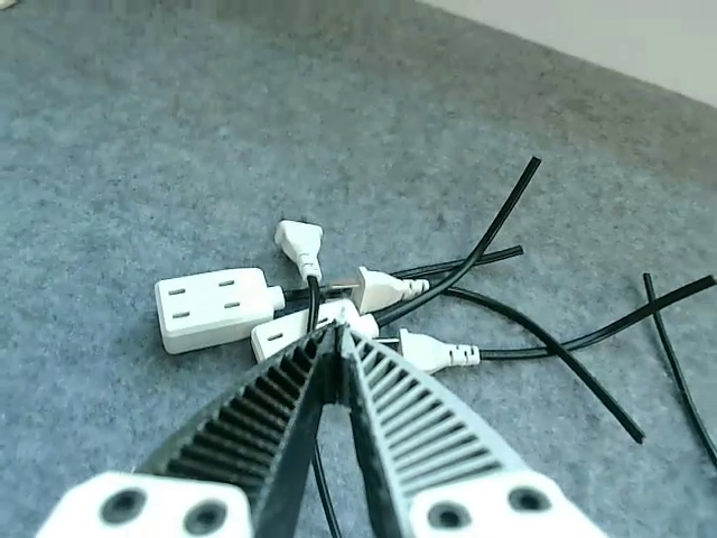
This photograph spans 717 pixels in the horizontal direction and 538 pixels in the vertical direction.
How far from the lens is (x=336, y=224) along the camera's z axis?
287mm

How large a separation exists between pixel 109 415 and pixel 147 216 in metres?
0.107

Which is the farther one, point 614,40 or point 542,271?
point 614,40

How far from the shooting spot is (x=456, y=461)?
0.086 meters

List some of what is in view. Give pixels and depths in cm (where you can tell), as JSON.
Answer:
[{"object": "white outlet block", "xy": [220, 308], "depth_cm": 22.7}, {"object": "black cord", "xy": [313, 302]}]

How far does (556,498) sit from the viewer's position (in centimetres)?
7.5

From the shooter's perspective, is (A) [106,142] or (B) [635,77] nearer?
(A) [106,142]

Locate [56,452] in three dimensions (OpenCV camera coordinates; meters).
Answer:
(-0.122, 0.074, 0.204)

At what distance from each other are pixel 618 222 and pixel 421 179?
127 millimetres

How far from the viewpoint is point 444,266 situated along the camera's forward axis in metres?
0.279

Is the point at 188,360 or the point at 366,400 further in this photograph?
the point at 188,360

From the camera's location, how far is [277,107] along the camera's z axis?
0.334 metres

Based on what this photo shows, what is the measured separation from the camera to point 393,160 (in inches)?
12.65

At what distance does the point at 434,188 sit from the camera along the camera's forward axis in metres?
0.313

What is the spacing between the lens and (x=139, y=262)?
25.6 cm

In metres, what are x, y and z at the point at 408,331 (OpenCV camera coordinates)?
(0.025, 0.031, 0.256)

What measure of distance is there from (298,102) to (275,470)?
0.962ft

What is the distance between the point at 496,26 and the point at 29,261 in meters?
0.379
